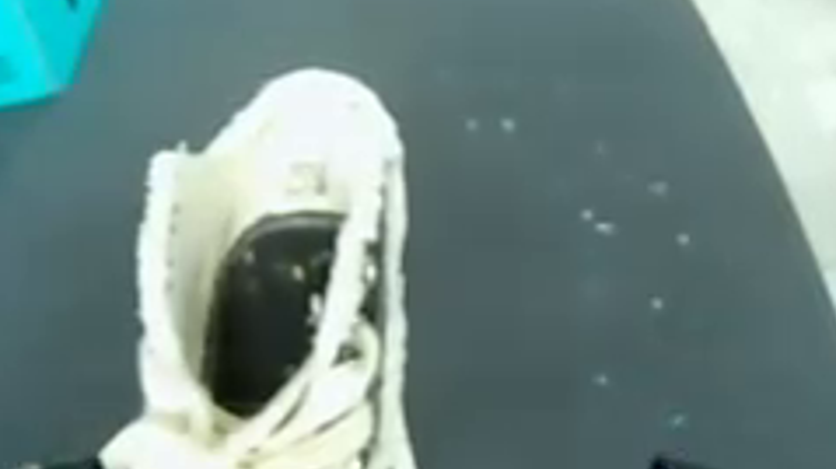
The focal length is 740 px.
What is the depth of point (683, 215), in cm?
32.6
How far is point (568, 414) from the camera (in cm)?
27.1
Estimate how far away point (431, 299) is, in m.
0.309
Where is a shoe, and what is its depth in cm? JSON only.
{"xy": [264, 467], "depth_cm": 18.0}
